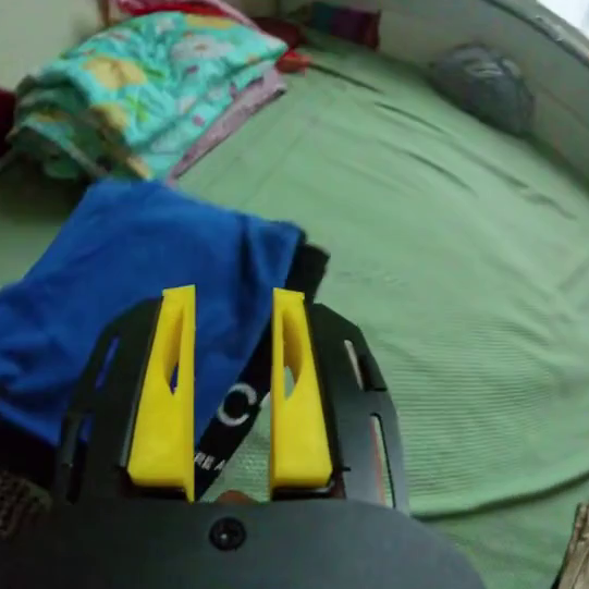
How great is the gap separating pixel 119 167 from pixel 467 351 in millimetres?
608

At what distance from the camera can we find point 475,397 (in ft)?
1.309

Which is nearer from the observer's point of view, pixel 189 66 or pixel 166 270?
pixel 166 270

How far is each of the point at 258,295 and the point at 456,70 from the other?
46.54 inches

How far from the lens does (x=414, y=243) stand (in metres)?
0.517

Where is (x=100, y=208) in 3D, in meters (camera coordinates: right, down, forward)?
(-0.192, -0.090, 0.260)

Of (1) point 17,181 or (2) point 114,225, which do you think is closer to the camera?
(2) point 114,225

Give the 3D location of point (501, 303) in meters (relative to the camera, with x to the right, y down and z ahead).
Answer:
(0.375, 0.013, 0.491)

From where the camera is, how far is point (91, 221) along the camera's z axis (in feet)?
0.834

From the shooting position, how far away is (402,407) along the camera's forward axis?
1.225ft

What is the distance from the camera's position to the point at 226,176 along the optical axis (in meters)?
0.537

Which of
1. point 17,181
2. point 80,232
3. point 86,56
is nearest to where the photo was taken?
point 80,232

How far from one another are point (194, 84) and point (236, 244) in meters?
0.370

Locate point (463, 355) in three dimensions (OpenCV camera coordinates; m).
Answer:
(0.258, 0.088, 0.426)

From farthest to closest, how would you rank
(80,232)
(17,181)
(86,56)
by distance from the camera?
(17,181), (86,56), (80,232)

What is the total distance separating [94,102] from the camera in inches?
13.46

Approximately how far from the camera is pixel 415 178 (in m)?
0.622

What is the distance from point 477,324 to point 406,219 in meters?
0.223

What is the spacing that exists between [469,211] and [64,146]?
2.551 feet

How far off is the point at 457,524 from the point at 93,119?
78.4cm

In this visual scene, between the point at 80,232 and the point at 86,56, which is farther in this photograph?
the point at 86,56

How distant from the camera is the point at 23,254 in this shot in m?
0.362

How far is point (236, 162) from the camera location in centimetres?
56.1
